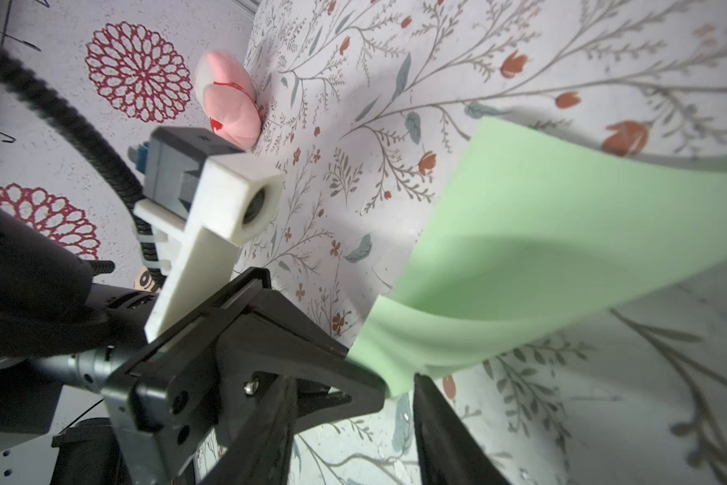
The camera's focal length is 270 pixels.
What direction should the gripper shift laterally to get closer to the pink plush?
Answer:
left
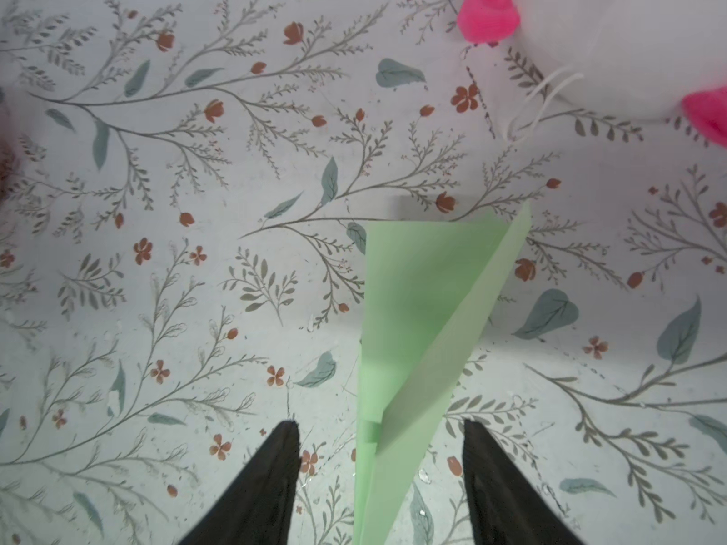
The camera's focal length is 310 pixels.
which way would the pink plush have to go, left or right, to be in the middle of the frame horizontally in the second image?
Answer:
left
